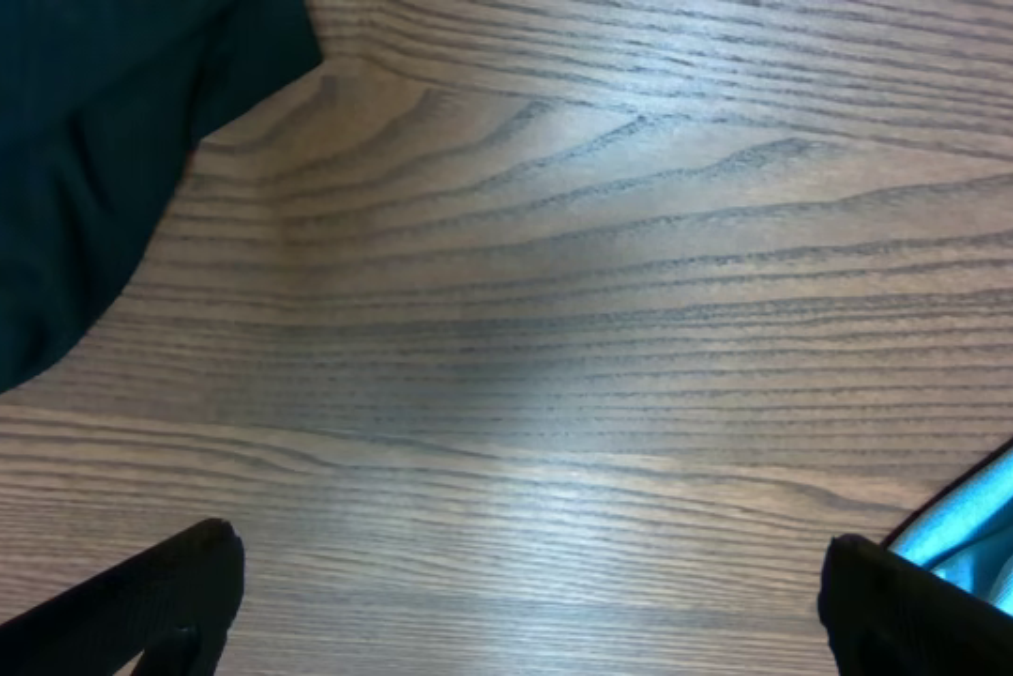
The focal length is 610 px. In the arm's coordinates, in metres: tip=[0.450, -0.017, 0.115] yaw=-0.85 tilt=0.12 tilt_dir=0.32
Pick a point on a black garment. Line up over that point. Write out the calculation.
Black garment: pixel (87, 87)
Going straight down, the gripper lands at: (517, 319)
Gap right in the image: about -0.112 m
Gap up in the image: about 0.072 m
Image right, in the arm's axes = (cos(yaw), sin(yaw)) = (cos(-0.85), sin(-0.85)) = (0.660, -0.751)
Image up, in the arm's axes = (-sin(yaw), cos(yaw)) = (0.751, 0.660)
Move = gap right * image right + gap up * image up = -0.112 * (0.660, -0.751) + 0.072 * (0.751, 0.660) = (-0.020, 0.132) m
New position = tip + move = (0.450, -0.017) + (-0.020, 0.132) = (0.430, 0.115) m
Distance to move = sqrt((-0.020)^2 + 0.132^2) = 0.134 m
Lined up before moving (within 0.02 m)? 0.134 >= 0.02, so no
